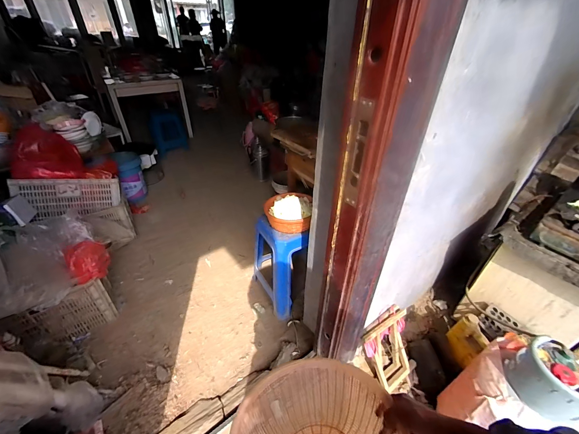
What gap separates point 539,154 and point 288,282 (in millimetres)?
1964

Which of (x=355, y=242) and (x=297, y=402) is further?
(x=355, y=242)

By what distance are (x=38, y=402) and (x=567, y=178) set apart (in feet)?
9.910

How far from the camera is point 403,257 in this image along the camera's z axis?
1.160 m

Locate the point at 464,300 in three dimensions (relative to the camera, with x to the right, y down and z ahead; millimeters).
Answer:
(934, 447, 1431)

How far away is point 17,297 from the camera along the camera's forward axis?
102.2 cm

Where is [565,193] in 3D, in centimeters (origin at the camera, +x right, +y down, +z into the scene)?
(138.0, -11.8, 133.1)

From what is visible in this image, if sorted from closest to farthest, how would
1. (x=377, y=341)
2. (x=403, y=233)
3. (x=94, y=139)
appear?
(x=403, y=233) → (x=377, y=341) → (x=94, y=139)

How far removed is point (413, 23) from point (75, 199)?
1968 mm

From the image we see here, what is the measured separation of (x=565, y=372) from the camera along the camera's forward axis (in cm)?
77.4

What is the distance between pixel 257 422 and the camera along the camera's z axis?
54.4 cm

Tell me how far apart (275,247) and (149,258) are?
3.324 ft

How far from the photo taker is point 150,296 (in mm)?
1541

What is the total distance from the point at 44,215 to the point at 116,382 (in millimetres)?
1070

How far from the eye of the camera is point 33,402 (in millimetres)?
838

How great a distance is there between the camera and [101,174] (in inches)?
67.96

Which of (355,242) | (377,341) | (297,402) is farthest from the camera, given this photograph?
(377,341)

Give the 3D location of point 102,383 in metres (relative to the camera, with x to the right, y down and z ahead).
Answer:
(-0.828, 0.736, 1.186)

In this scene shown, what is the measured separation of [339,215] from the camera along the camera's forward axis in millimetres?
741

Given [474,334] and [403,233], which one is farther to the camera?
[474,334]

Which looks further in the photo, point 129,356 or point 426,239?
point 129,356

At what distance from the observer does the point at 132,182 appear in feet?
7.453

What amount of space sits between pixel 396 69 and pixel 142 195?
7.889ft
